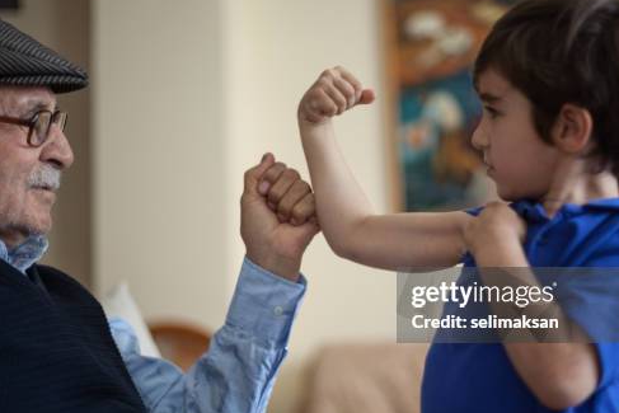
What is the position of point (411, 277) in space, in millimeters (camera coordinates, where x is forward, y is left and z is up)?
(1066, -135, -94)

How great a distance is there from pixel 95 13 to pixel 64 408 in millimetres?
2592

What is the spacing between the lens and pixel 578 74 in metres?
0.86

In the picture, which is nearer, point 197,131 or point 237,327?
point 237,327

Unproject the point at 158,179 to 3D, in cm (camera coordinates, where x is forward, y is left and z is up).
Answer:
(323, 60, 11)

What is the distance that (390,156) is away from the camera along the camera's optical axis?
327 centimetres

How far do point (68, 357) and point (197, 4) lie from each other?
7.86ft

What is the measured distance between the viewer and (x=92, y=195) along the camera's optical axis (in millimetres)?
3524

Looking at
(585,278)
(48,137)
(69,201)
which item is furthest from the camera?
(69,201)

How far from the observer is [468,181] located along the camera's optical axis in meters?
3.17

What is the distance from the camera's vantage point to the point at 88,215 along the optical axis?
3558 mm

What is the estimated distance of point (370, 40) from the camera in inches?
132

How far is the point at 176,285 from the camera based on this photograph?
10.5ft

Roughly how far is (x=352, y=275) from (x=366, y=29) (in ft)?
3.35

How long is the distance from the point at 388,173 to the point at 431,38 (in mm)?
580

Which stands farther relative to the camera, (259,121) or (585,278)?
(259,121)

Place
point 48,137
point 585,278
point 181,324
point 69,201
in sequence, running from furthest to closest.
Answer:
1. point 69,201
2. point 181,324
3. point 48,137
4. point 585,278

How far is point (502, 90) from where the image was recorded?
91 centimetres

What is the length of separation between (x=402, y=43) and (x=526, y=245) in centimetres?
253

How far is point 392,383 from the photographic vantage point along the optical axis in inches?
115

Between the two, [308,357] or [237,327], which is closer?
[237,327]

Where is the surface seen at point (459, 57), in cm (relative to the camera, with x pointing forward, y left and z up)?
(326, -60, 60)

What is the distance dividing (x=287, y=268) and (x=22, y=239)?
1.30ft
